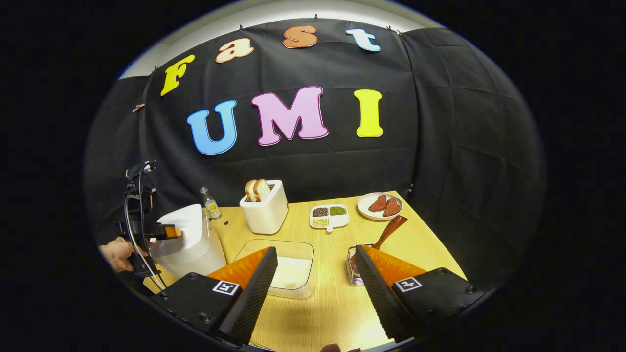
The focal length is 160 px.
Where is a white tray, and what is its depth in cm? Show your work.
Location: (329, 216)
Edge pixels: (309, 220), (349, 216)
Span in pixels = sqrt((349 - 309)^2 + (220 - 216)^2) = 40 px
Physical span ≈ 16.2 cm
Depth = focal length * physical span / span in pixels = 160 * 16.2 / 40 = 64.8 cm
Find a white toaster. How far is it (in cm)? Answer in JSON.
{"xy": [266, 213], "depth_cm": 52.1}
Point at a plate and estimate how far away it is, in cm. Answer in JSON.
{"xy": [365, 203], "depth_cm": 66.4}
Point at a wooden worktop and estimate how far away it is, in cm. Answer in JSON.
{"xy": [337, 293], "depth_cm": 28.6}
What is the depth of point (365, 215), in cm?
56.9
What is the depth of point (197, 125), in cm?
64.5
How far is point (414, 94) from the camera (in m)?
0.701
